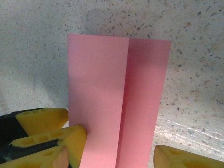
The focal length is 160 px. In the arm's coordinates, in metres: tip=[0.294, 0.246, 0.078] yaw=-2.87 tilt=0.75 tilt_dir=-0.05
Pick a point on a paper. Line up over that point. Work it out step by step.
Paper: at (99, 97)
Where the gripper would land: (160, 119)
Error right in the picture ≈ -0.043 m
Error up in the picture ≈ 0.019 m
Picture right, in the arm's axes = (cos(yaw), sin(yaw)) = (cos(-2.87), sin(-2.87)) = (-0.963, -0.268)
Picture up, in the arm's axes = (-sin(yaw), cos(yaw)) = (0.268, -0.963)
Move = error right · picture right + error up · picture up = -0.043 · (-0.963, -0.268) + 0.019 · (0.268, -0.963) = (0.047, -0.007) m
Goal = tip + move = (0.294, 0.246) + (0.047, -0.007) = (0.341, 0.239) m
Length of the move = √(0.047² + (-0.007)²) = 0.048 m
Lined up before the move (within 0.02 m)? 0.048 ≥ 0.02, so no
